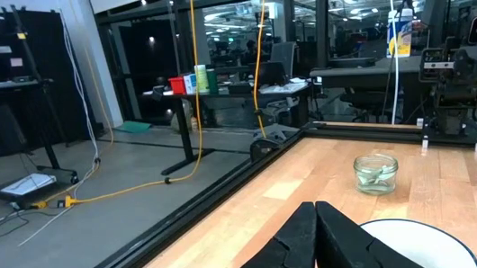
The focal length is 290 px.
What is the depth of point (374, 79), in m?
1.027
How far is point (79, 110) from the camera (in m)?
4.125
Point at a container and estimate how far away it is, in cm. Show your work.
Location: (375, 166)
Opposite edges: (355, 174), (395, 174)
Span in the image = 395 - 355 = 40 px
True span ≈ 6.3 cm
Depth = focal length * true span / span in the image = 290 * 6.3 / 40 = 45.7 cm
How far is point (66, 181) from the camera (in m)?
2.989
